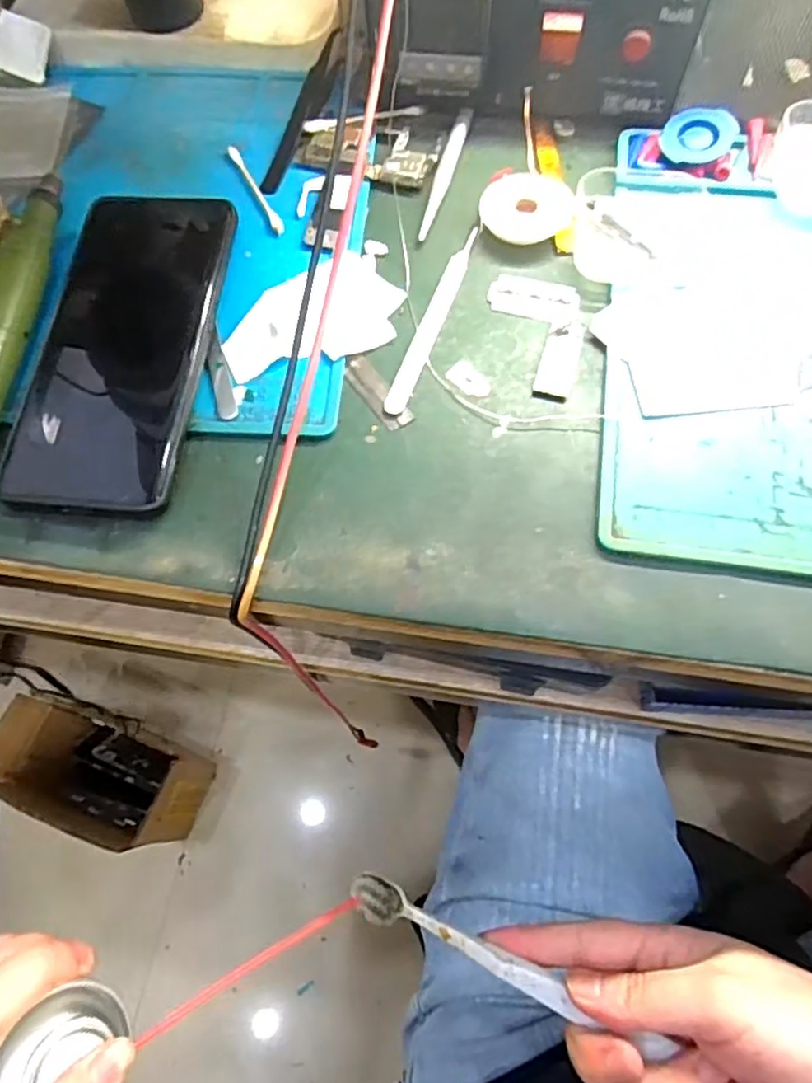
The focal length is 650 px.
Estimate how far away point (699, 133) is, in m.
0.334
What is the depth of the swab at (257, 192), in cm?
34.9
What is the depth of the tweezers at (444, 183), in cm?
35.0
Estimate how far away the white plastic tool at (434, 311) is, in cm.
31.2
